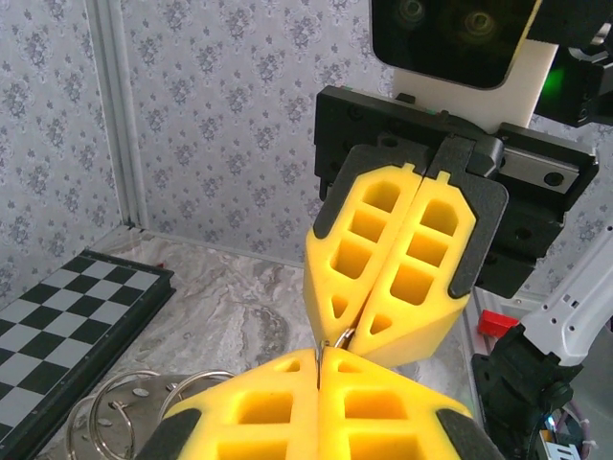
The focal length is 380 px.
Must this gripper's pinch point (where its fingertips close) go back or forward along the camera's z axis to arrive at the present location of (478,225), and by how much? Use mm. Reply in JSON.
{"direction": "forward", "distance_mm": 19}

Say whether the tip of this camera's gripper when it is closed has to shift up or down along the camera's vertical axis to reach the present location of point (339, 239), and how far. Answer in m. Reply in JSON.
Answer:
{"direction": "up", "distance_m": 0.032}

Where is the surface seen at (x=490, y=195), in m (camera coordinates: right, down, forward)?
(0.055, -0.011, 0.115)

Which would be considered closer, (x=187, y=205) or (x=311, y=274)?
(x=311, y=274)

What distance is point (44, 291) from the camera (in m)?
0.57

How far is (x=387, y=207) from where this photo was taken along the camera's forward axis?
126 millimetres

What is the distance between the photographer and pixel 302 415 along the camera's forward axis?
62 millimetres

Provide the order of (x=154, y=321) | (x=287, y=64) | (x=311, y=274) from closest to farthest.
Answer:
(x=311, y=274) → (x=154, y=321) → (x=287, y=64)

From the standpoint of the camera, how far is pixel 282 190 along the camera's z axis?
78.7 cm

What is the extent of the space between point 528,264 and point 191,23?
70.8cm

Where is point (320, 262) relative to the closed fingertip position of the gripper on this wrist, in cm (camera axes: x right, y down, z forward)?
(0.1, -2.6, 2.1)

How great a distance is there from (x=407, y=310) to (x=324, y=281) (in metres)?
0.03

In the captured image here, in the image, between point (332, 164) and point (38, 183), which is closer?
point (332, 164)

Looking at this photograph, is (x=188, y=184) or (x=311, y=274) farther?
(x=188, y=184)

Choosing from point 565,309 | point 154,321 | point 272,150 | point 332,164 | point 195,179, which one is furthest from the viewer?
point 195,179

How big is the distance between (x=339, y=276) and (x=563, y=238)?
2.500 ft

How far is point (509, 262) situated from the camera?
0.500ft

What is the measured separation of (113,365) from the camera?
0.52 meters

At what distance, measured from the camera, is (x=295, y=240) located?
2.753ft

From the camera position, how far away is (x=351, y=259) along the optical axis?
117 mm

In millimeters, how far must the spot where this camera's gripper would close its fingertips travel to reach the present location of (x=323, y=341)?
16

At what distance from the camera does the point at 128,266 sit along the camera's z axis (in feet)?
2.12

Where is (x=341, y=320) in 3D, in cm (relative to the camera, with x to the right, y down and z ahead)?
(0.9, 2.5, 10.6)

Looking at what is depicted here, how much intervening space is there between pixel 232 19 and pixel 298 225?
410 millimetres

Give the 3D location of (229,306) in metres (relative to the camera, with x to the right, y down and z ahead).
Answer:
(-0.141, 0.131, 0.650)

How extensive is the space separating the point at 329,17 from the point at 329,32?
0.070ft

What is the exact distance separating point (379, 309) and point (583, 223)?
76.0 cm
